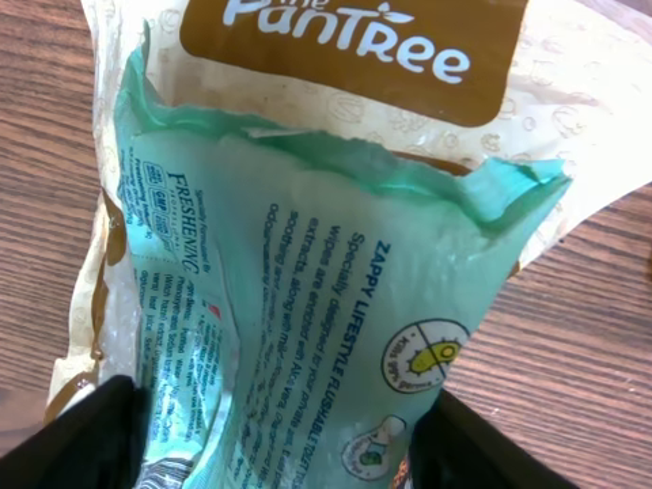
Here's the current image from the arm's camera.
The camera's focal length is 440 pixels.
How far in front of the end effector tip, along its axis, is the beige pouch at [588, 110] in centimeters? Use a full sentence.
The axial distance from the jaws to the beige pouch at [588, 110] is 3.9cm.
Does the end effector have to travel left to line up with the beige pouch at [588, 110]? (Y/N)
N
distance camera the green packet at [302, 284]
Give it in centimeters. Use a full sentence.
The green packet at [302, 284] appears at a camera distance of 6.9cm.
What left-right shift would put the TCP in line with the green packet at [302, 284] in centimeters? Use a full sentence.
Measured sideways from the fingers, the position of the green packet at [302, 284] is 0.7cm right.
